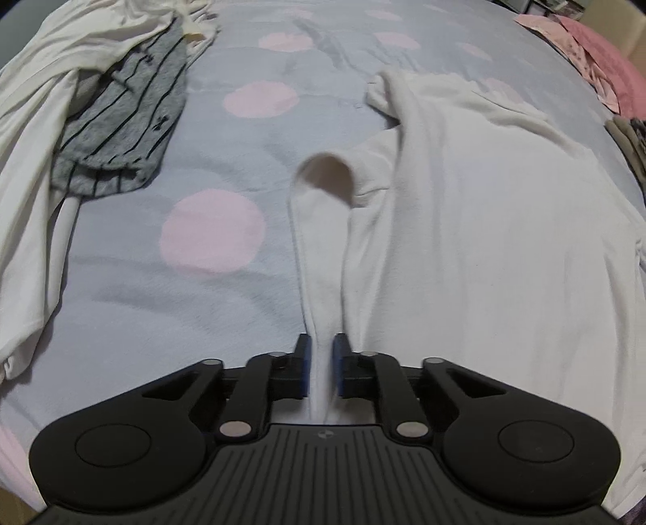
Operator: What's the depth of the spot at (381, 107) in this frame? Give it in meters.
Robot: Roughly 0.255 meters.
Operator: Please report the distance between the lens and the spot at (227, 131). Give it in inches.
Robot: Roughly 8.9 inches.
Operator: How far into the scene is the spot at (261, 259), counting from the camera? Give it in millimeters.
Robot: Roughly 182 millimeters.
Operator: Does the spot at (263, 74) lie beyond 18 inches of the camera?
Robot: No.
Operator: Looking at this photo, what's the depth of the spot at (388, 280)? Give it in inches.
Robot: Roughly 7.0 inches.
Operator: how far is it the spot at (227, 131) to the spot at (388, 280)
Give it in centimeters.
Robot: Roughly 17.8 centimeters.
